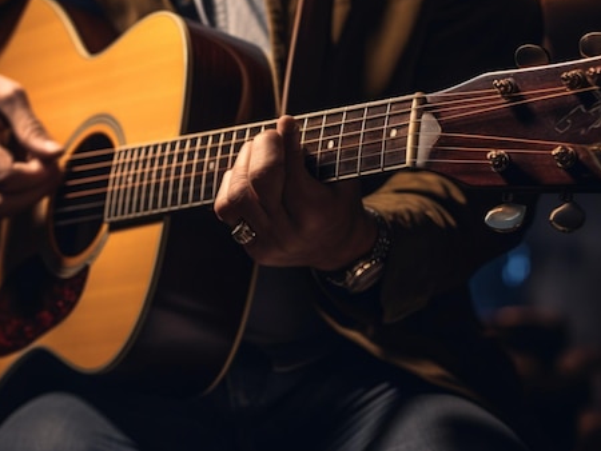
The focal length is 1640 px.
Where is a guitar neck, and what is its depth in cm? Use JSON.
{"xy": [219, 152], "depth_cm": 178.2}
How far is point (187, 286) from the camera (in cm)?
185.5
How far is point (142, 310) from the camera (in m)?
1.842
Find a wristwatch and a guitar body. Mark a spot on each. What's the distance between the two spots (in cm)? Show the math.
Wristwatch: pixel (363, 264), depth: about 173.0 cm
Guitar body: pixel (86, 271), depth: about 192.8 cm
Offset in the image plane: about 30.8 cm
Depth offset = 192.8 - 173.0 = 19.8 cm
Distance = sqrt(offset in the image plane^2 + depth offset^2) = sqrt(30.8^2 + 19.8^2) = 36.6 cm
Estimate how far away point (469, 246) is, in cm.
180.9
